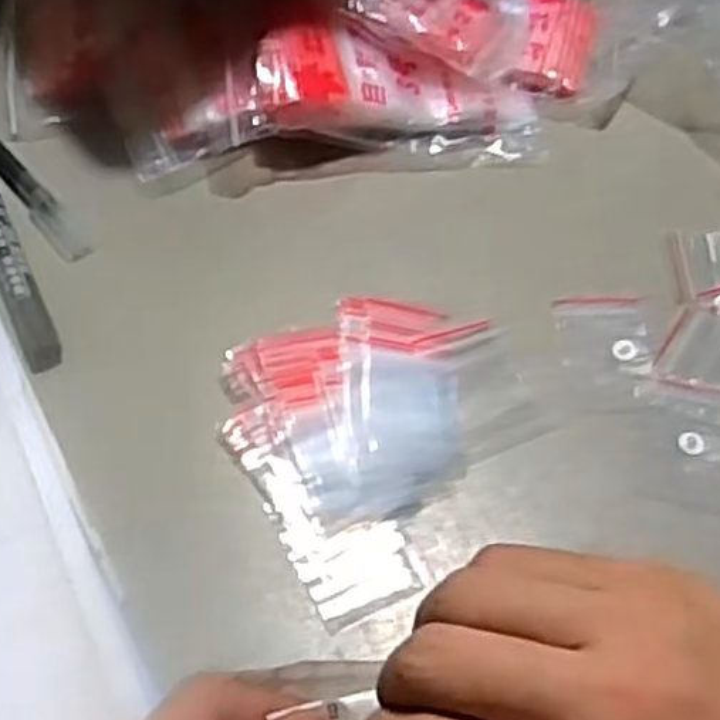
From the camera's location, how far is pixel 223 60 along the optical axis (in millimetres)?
488

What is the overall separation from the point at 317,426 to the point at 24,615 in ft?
0.43

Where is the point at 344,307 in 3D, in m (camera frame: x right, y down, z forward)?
(-0.007, -0.023, 0.437)

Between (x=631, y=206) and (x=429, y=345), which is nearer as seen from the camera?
(x=429, y=345)

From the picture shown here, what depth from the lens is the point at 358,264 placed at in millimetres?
469

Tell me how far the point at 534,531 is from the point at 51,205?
264mm

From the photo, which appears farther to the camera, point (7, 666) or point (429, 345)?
point (429, 345)

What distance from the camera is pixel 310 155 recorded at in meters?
0.50

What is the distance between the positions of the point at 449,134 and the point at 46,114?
201mm

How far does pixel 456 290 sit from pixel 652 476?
117 mm

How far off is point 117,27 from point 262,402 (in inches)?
8.82

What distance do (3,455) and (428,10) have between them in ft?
0.96

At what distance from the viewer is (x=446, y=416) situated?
420 mm

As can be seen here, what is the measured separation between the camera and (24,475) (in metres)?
0.39

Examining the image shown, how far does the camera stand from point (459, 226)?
0.47m

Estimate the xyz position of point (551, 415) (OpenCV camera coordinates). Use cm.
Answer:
(7.9, 2.3, 42.4)

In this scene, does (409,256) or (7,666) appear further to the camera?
(409,256)

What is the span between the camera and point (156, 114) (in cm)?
49.0

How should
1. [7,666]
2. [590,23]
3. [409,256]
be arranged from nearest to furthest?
[7,666]
[409,256]
[590,23]

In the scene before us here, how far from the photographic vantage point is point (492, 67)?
510 mm

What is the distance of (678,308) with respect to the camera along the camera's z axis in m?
0.45

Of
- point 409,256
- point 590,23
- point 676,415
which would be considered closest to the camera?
point 676,415

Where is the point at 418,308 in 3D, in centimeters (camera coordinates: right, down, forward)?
(2.5, -2.2, 44.4)
